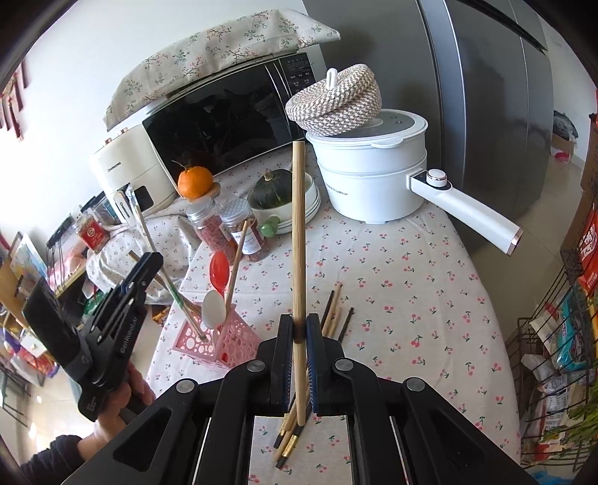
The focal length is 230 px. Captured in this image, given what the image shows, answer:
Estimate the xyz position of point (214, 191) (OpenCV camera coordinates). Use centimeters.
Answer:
(-19.0, -15.8, 46.8)

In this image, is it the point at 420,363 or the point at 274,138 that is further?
the point at 274,138

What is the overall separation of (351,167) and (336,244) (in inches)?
5.77

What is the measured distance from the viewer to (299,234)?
131mm

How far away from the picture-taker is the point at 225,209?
401mm

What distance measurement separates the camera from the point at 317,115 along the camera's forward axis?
11.65 inches

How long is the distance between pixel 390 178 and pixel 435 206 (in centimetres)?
15.8

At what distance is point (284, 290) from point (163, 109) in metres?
0.512

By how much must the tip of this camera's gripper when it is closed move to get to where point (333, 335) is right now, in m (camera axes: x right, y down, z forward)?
(0.045, 0.067, 0.180)

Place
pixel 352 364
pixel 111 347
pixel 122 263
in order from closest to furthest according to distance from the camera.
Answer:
pixel 352 364 → pixel 111 347 → pixel 122 263

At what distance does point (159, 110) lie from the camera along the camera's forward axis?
1.253 feet

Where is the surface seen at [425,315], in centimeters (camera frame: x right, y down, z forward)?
(17.6, 7.5, 28.5)

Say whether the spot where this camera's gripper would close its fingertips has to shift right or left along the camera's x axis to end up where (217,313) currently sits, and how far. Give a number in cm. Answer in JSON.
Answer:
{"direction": "left", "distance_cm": 9.6}

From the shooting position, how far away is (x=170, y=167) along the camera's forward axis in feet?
1.600

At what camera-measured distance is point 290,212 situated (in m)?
0.437

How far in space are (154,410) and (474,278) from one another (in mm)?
402

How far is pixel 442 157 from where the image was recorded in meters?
0.426

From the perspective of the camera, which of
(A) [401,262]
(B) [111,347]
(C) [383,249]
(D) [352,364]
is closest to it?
(D) [352,364]

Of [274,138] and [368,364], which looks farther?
[274,138]

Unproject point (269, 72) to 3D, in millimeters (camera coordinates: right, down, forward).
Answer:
(-75, -454, 407)

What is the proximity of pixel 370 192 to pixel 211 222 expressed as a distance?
288mm

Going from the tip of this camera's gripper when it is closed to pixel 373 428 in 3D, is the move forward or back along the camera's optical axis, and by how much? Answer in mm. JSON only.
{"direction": "back", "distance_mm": 82}

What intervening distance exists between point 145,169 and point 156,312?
501 mm

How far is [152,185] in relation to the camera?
55.7 cm

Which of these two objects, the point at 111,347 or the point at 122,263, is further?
the point at 122,263

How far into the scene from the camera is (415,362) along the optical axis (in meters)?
0.247

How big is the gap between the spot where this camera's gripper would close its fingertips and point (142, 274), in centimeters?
16.9
